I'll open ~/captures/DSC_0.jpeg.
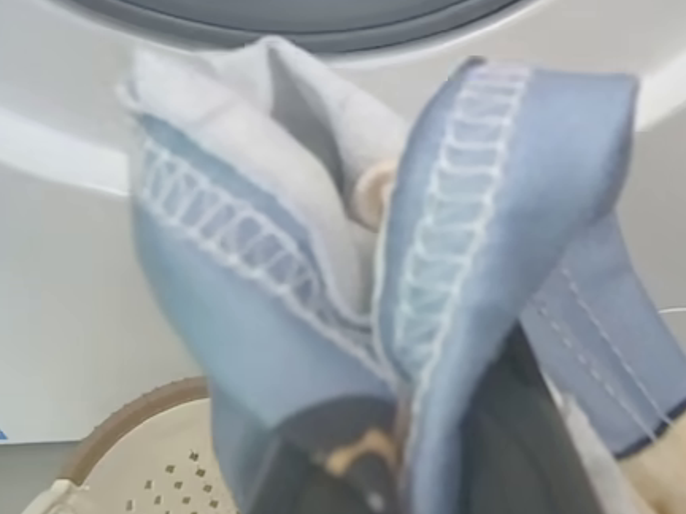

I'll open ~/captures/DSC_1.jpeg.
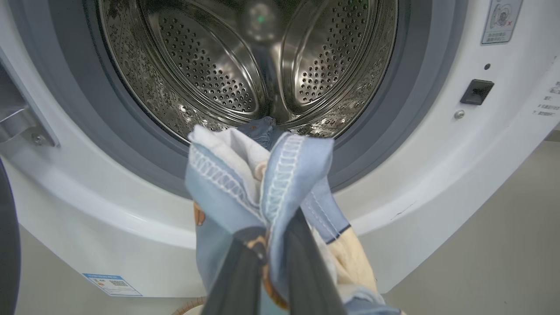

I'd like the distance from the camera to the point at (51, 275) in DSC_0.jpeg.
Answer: around 384 millimetres
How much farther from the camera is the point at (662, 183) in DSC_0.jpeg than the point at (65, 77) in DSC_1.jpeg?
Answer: 185 millimetres
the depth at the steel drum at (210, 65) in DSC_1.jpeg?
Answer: around 454 millimetres
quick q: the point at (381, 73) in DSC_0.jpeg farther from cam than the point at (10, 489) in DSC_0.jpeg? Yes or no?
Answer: no
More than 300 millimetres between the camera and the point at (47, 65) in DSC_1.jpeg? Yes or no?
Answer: no
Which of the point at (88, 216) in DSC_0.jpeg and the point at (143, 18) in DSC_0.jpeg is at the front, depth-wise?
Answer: the point at (143, 18) in DSC_0.jpeg
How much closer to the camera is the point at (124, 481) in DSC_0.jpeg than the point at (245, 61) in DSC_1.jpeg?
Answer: 63 millimetres
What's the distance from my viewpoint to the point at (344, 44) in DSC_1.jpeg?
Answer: around 403 millimetres
